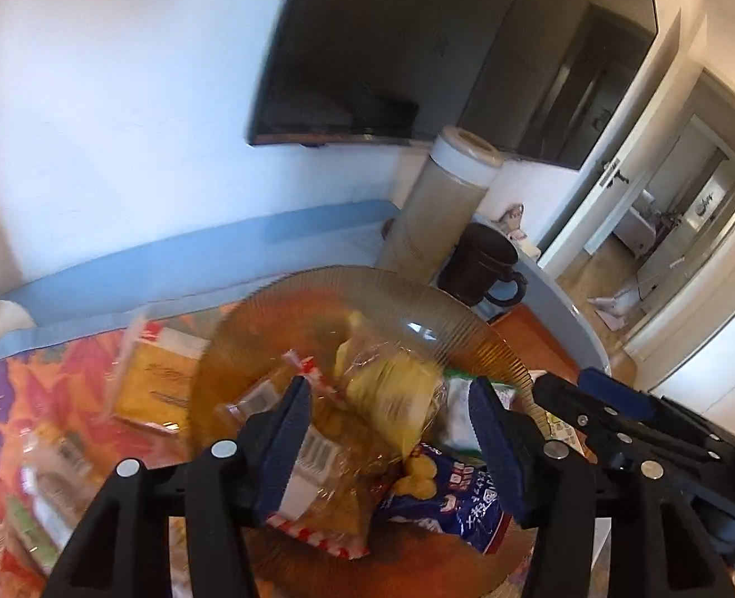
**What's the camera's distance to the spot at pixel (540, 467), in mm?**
About 69 mm

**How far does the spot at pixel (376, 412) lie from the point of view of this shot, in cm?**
About 23.4 cm

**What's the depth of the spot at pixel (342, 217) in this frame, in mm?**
About 489 mm

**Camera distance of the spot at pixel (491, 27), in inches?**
About 10.0 in

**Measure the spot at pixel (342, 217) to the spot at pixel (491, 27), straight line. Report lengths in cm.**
About 32.6 cm

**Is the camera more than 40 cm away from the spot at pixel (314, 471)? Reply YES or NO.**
NO

